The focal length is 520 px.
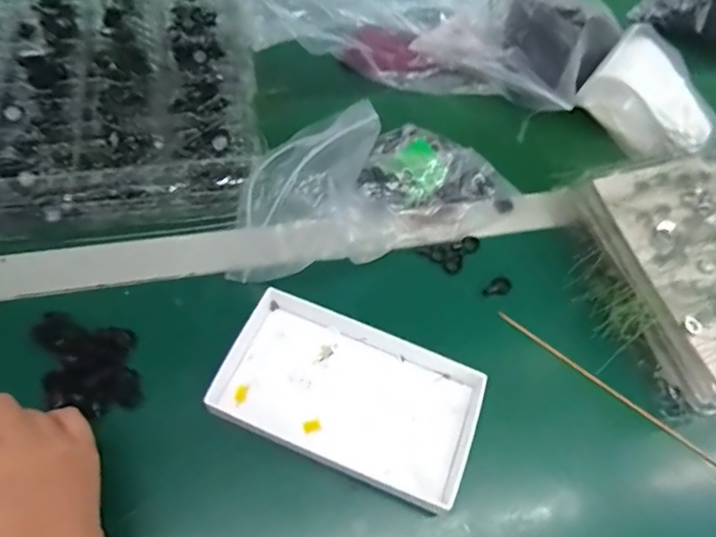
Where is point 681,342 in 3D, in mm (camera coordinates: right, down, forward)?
(236, 54, 383)

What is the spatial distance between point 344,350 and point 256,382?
7.0 cm

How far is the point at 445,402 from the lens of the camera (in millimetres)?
392

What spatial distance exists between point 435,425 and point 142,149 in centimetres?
33.3

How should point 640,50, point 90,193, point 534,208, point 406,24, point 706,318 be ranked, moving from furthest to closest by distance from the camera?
point 406,24 → point 640,50 → point 534,208 → point 90,193 → point 706,318

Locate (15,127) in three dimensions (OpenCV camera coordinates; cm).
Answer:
(-29.7, -12.2, 45.3)

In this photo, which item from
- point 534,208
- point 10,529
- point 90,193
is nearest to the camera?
point 10,529

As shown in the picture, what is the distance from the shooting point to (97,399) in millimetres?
366

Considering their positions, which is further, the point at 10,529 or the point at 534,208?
the point at 534,208

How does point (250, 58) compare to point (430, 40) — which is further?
point (430, 40)

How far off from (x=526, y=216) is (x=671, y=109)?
202 mm

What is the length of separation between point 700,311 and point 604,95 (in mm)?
263

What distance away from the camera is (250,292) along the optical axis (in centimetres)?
42.8

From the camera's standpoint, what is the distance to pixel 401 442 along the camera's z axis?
371 mm

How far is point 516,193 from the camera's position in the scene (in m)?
0.501

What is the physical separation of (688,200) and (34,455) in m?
0.499

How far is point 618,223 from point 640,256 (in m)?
0.033

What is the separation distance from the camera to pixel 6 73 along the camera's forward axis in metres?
0.504

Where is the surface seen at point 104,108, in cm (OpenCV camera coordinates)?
(-23.2, -14.6, 47.9)

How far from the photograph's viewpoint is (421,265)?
1.464 feet

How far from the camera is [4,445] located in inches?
10.38

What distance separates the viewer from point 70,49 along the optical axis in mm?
517

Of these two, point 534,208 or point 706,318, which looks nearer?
point 706,318
